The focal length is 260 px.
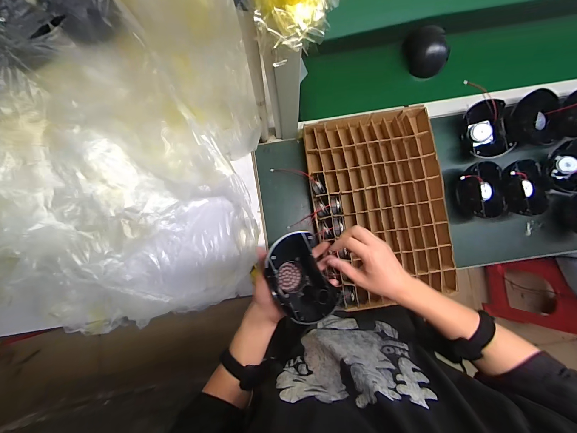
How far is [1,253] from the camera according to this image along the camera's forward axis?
506 mm

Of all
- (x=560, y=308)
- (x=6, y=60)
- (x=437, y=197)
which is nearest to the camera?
(x=6, y=60)

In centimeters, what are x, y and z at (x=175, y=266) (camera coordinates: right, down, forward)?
(-28.8, 12.8, 66.0)

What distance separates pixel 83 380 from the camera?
1.373 metres

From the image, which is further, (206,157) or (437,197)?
(437,197)

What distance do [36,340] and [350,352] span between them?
187.9 cm

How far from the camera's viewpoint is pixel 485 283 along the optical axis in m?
1.316

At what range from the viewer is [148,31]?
0.494 m

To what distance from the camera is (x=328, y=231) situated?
0.623m

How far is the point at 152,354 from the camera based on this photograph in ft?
5.022

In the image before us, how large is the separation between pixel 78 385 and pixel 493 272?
217.4 centimetres

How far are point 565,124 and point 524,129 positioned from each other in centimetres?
9.1

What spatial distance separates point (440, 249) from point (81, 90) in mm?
865

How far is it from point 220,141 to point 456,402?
1.936ft

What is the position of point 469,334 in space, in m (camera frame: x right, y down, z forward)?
(0.251, 0.163, 0.361)

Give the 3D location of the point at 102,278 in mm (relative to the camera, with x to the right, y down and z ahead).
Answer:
(-394, 132, 550)

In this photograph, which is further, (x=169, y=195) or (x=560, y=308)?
(x=560, y=308)

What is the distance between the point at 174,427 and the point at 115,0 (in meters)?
1.504

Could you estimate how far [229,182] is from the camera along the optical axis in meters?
0.551

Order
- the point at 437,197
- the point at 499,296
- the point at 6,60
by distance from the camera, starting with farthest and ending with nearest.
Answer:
the point at 499,296 > the point at 437,197 > the point at 6,60

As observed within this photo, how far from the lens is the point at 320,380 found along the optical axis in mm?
349

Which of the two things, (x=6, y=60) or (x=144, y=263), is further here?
(x=144, y=263)

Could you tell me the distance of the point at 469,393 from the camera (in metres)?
0.277
